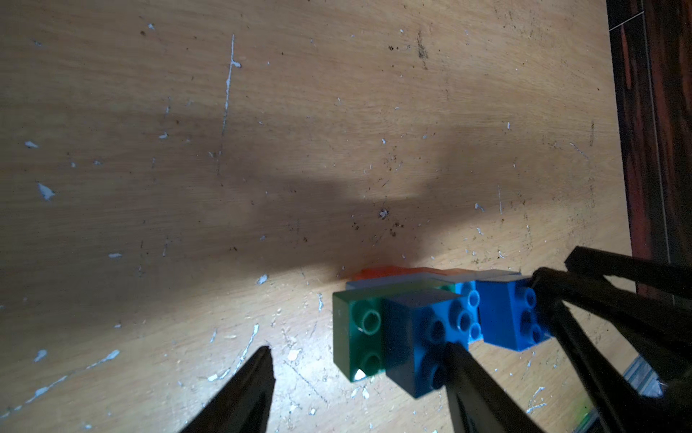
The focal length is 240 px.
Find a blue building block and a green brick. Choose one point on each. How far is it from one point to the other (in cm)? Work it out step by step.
Blue building block: at (429, 318), depth ~ 8.3 cm
Green brick: at (359, 339), depth ~ 8.8 cm
Offset across the image ~ 2.5 cm
Depth offset = 8.8 - 8.3 = 0.5 cm
Straight-line distance = sqrt(offset across the image**2 + depth offset**2) = sqrt(2.5**2 + 0.5**2) = 2.5 cm
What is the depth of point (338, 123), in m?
0.18
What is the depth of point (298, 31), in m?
0.17
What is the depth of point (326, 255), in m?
0.18
